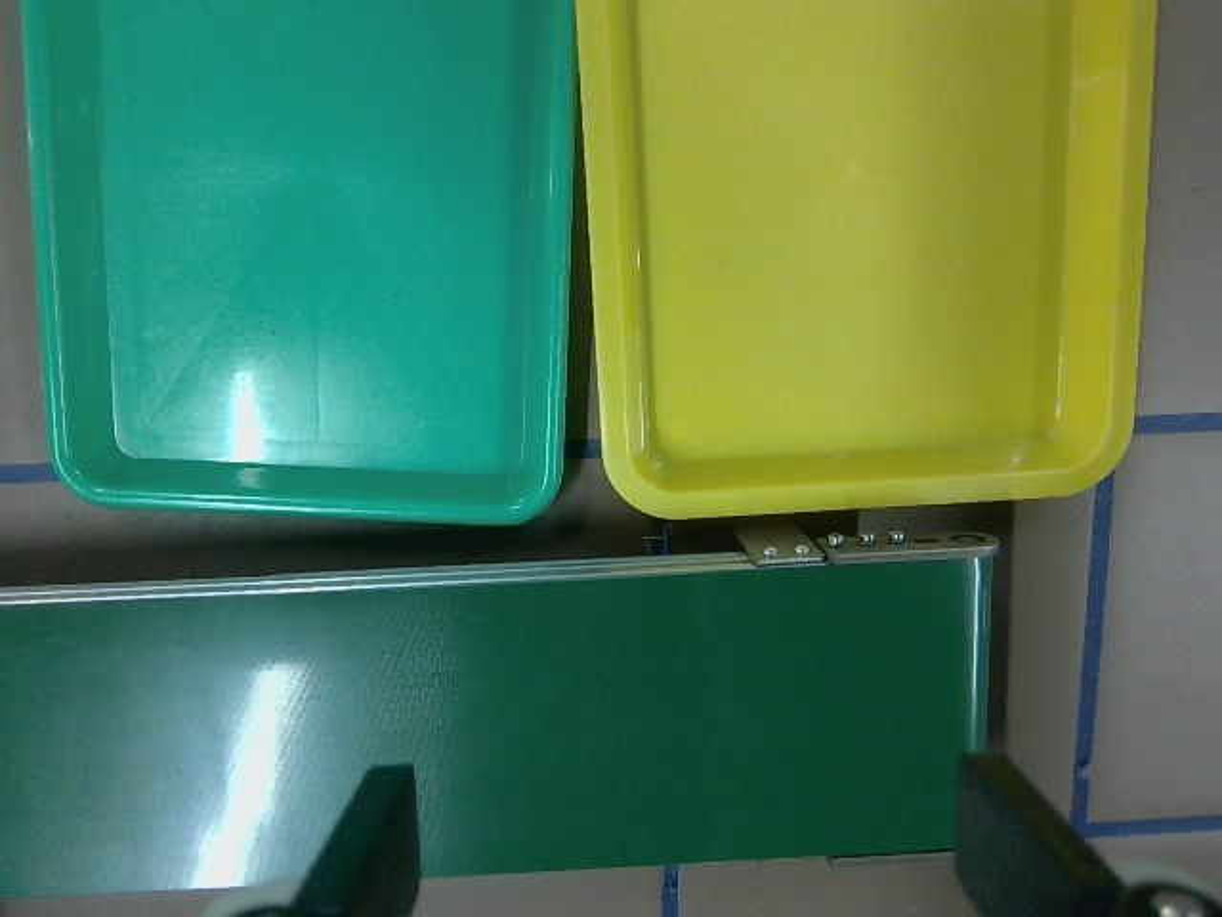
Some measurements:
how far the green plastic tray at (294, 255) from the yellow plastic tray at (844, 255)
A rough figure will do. Estimated: 274 mm.
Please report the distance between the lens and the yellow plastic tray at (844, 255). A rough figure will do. The yellow plastic tray at (844, 255) sits about 446 mm away.
